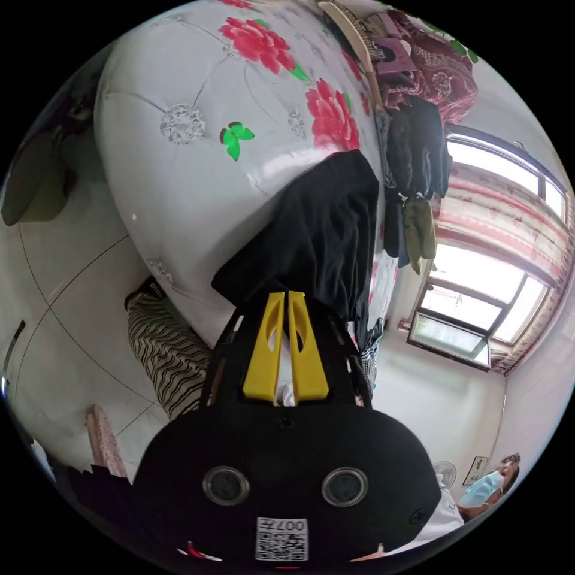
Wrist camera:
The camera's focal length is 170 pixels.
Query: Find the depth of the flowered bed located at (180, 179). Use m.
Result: Roughly 0.097 m.
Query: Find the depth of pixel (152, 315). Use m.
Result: Roughly 0.427 m.
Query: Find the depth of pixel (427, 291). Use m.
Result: Roughly 2.109 m.
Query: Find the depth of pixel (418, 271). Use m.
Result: Roughly 0.683 m.
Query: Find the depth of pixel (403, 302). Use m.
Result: Roughly 2.326 m.
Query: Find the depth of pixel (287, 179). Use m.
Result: Roughly 0.182 m.
